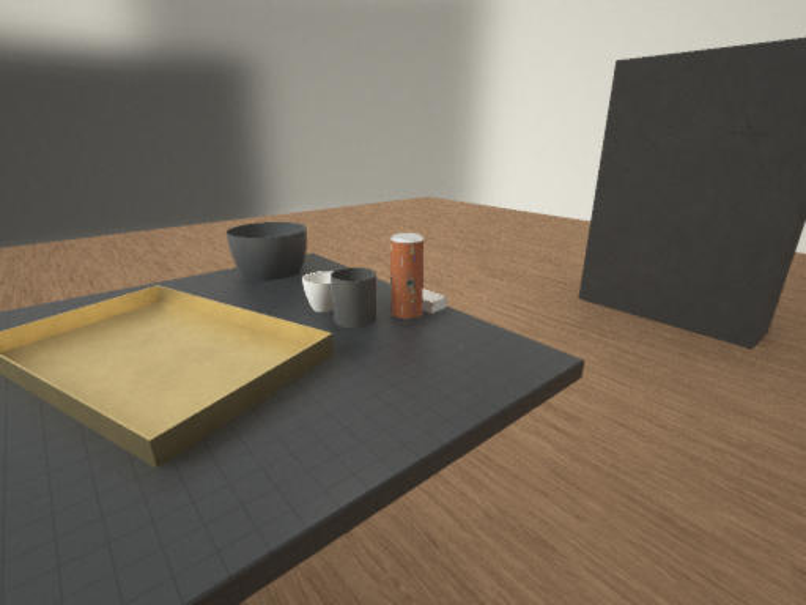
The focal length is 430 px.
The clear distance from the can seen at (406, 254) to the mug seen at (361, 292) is 2.4 cm.
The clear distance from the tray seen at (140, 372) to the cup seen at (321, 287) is 9.4 cm.
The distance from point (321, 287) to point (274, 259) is 21.3 cm.
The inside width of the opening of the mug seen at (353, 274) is 6.9 cm.
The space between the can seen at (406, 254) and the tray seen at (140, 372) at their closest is 14.6 cm.
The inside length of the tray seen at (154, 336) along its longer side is 39.2 cm.
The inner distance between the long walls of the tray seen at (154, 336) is 25.0 cm.
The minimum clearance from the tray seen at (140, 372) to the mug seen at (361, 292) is 7.7 cm.
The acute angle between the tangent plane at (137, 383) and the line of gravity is 90 degrees.
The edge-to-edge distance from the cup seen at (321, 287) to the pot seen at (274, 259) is 14.6 cm.
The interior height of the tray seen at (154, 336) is 2.9 cm.
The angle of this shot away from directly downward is 69 degrees.
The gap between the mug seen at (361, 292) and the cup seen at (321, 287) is 0.8 cm.
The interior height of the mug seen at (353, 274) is 7.4 cm.
